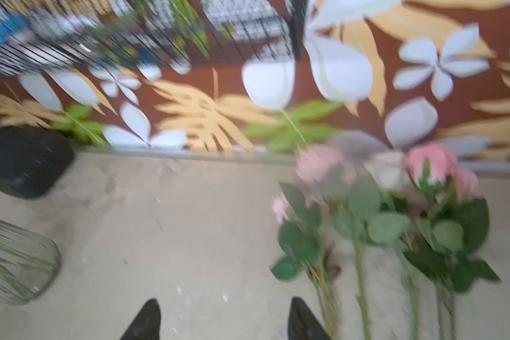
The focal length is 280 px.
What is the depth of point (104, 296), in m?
0.435
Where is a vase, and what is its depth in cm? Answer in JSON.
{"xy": [2, 255], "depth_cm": 40.2}
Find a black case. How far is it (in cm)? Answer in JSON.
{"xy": [21, 159], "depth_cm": 59.5}
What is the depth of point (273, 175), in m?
0.497
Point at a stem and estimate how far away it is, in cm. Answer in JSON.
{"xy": [358, 243], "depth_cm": 39.2}
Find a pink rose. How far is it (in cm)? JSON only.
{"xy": [320, 158], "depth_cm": 37.3}
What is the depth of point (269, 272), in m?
0.398
